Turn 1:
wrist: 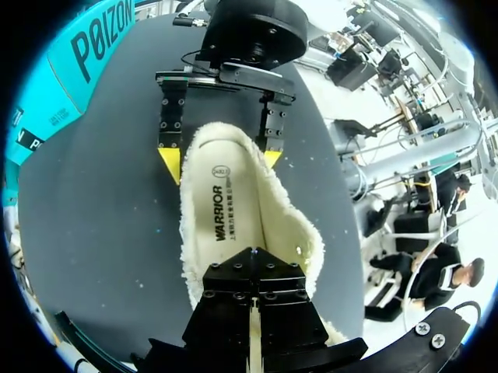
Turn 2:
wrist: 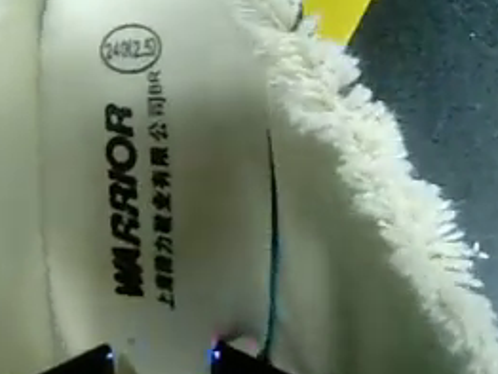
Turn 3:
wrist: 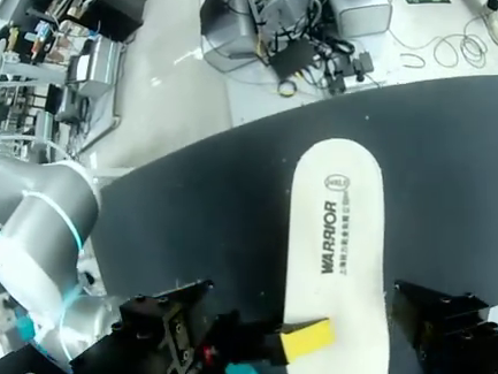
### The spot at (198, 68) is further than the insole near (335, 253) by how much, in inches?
44.3 inches

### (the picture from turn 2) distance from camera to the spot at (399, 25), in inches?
3.6 inches

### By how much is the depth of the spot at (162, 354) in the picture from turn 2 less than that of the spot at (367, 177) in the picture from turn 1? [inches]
30.0 inches

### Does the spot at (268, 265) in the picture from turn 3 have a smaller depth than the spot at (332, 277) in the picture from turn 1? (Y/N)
N

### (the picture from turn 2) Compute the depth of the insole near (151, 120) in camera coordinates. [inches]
3.5 inches

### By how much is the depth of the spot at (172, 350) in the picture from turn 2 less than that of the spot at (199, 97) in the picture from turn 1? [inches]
3.4 inches

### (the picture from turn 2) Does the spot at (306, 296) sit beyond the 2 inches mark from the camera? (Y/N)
Y

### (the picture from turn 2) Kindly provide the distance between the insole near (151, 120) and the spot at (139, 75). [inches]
0.4 inches

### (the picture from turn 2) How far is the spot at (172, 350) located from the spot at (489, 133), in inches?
4.0 inches

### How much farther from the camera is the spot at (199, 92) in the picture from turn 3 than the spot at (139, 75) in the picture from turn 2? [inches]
46.4 inches

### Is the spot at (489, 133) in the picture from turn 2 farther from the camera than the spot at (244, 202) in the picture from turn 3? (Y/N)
N

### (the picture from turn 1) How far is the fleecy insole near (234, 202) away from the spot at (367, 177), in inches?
40.0 inches

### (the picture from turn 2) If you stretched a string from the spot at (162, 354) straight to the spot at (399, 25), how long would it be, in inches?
4.2 inches

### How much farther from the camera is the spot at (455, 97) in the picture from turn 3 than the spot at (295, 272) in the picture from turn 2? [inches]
5.2 inches

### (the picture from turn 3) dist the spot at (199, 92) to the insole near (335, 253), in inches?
50.9 inches

